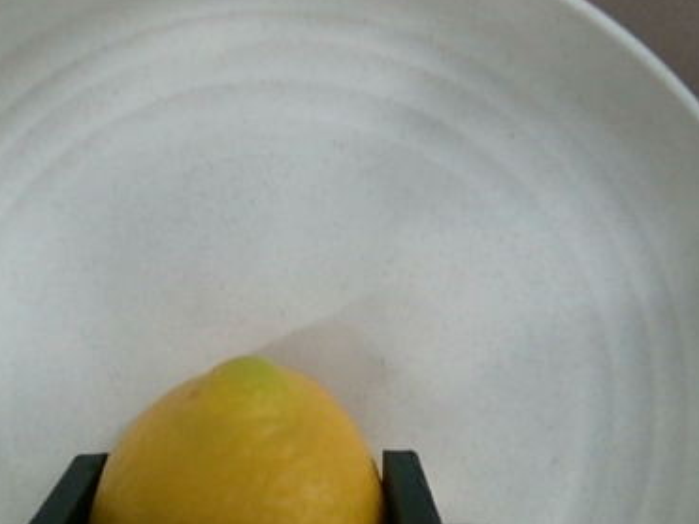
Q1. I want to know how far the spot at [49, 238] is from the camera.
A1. Somewhere near 161mm.

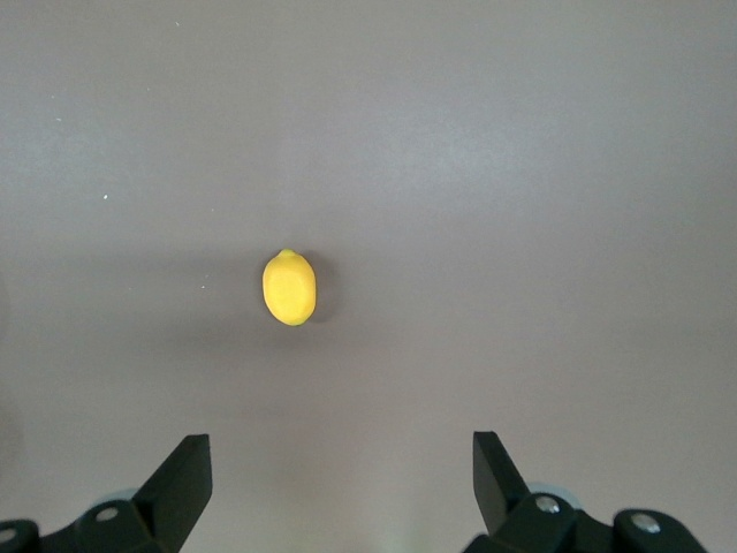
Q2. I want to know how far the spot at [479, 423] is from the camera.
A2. Somewhere near 594mm.

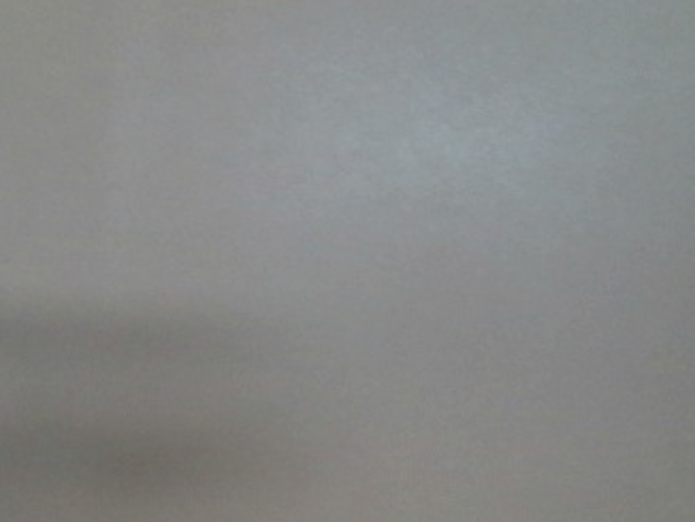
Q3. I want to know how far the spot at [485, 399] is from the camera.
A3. Somewhere near 580mm.

